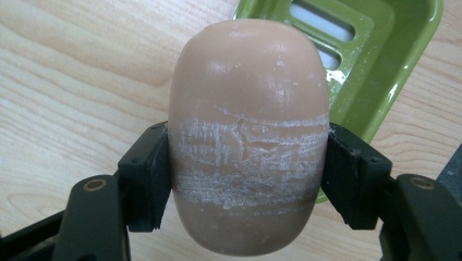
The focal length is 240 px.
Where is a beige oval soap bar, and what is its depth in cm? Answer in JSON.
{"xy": [248, 111], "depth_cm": 6.9}
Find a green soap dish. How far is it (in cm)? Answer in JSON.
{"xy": [371, 35], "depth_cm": 13.5}
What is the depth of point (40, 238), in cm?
5.7
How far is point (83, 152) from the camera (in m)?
0.160
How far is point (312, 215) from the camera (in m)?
0.174
